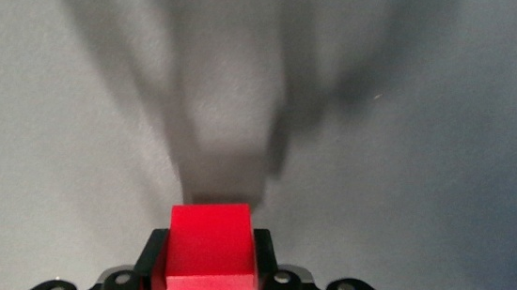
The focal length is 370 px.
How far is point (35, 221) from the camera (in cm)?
18.4
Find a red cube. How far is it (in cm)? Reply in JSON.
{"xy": [211, 259], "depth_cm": 13.8}
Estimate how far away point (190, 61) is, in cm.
13.6
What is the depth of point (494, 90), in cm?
14.4
